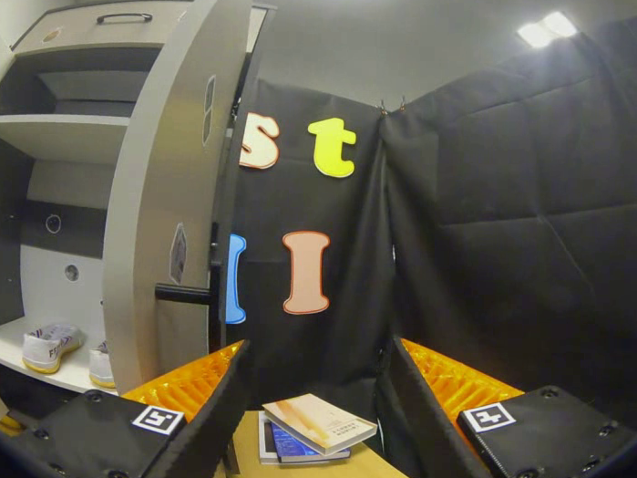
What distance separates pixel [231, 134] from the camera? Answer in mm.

354 mm

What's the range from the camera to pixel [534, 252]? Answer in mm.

542 mm

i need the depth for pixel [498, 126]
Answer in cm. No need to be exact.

66 cm

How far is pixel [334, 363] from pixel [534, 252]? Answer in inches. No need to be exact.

32 in

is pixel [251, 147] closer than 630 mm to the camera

no

